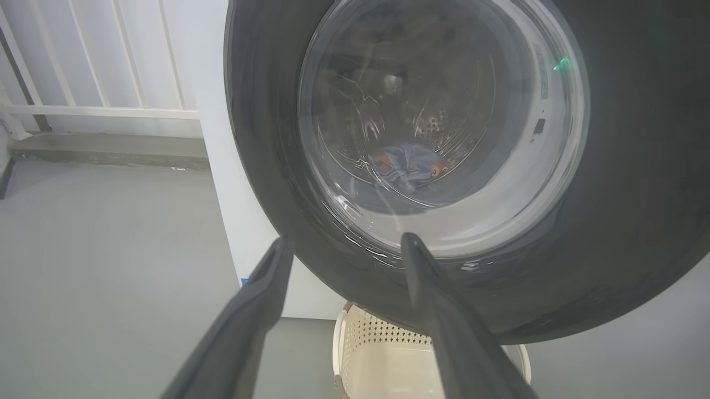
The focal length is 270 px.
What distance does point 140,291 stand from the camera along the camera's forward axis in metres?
0.66

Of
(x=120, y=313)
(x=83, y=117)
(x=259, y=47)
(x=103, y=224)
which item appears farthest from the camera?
(x=83, y=117)

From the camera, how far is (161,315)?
2.003 feet

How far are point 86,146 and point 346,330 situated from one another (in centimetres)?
147.6

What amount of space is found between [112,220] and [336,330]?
943 millimetres

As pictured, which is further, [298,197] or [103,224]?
[103,224]

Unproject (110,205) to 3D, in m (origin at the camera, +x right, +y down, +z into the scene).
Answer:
(-0.918, -0.028, 0.958)

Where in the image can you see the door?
(638, 167)

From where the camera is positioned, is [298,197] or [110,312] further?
[110,312]

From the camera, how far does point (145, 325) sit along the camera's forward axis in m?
0.58

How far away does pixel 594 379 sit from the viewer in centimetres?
54.2

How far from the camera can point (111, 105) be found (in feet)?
3.81

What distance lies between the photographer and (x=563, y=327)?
0.26 metres

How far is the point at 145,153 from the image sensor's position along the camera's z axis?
112.3cm

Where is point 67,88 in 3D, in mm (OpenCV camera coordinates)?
(-1314, -562, 1122)

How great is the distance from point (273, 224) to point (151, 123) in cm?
124.1

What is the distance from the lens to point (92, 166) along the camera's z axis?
1.18m

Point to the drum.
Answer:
(407,167)

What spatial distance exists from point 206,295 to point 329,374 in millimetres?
374
